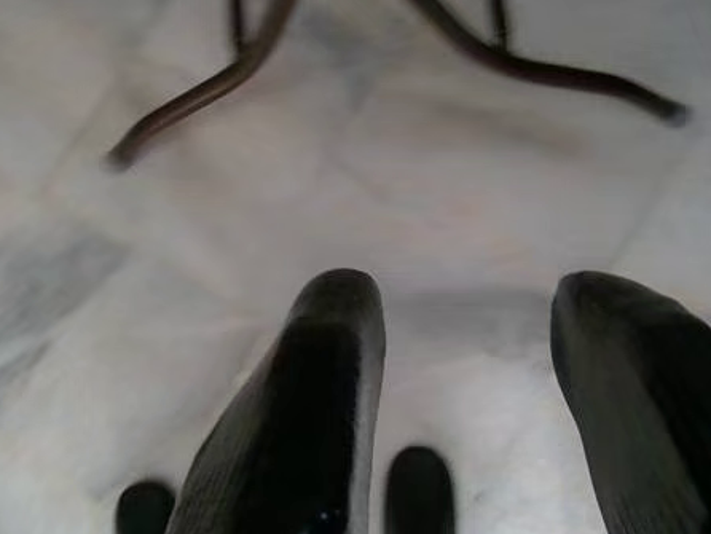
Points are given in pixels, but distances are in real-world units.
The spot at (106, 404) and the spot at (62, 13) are 51.0 cm apart.
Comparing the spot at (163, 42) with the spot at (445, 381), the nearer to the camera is the spot at (445, 381).
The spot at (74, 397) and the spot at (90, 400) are 1.9 cm apart.
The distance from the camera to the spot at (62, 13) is 83.7 cm.
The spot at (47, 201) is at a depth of 78.2 cm.
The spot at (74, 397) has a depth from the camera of 69.9 cm.
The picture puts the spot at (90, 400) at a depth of 69.5 cm.
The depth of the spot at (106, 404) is 69.2 cm.
